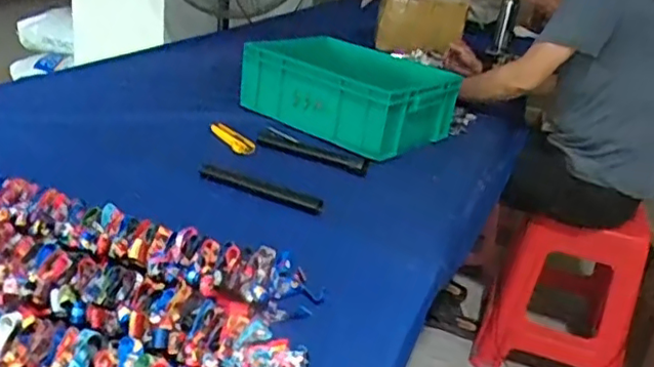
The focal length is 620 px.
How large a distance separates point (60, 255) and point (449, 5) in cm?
154.0

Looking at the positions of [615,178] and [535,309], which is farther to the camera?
[535,309]

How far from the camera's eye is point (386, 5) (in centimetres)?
201.8

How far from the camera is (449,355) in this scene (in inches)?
72.82

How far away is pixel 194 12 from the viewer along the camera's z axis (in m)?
2.053

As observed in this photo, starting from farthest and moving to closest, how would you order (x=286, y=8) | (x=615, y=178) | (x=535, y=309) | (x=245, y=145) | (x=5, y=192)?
(x=286, y=8)
(x=535, y=309)
(x=615, y=178)
(x=245, y=145)
(x=5, y=192)

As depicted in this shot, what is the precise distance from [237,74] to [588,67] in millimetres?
794

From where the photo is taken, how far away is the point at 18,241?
0.742 m

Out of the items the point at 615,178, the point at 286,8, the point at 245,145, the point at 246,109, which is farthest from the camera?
the point at 286,8

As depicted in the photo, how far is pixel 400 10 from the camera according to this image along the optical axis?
2.011 metres

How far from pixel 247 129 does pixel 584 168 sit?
812 mm

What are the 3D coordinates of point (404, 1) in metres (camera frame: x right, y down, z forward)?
(0.243, -0.570, 1.949)

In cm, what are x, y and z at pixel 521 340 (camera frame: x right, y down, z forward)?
(54.8, 44.4, 175.3)

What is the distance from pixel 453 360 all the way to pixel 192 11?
4.519ft

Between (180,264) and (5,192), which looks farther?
(5,192)

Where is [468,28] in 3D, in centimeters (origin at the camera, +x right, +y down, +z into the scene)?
(46.6, -51.0, 204.1)

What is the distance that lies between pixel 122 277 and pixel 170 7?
1621mm

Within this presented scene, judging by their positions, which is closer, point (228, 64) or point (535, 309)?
point (228, 64)

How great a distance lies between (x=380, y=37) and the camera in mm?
2256

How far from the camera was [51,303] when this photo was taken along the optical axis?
0.645m

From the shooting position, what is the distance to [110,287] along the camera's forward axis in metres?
0.698

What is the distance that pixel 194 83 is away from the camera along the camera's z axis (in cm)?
136.0

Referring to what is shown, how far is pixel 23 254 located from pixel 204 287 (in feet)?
0.729
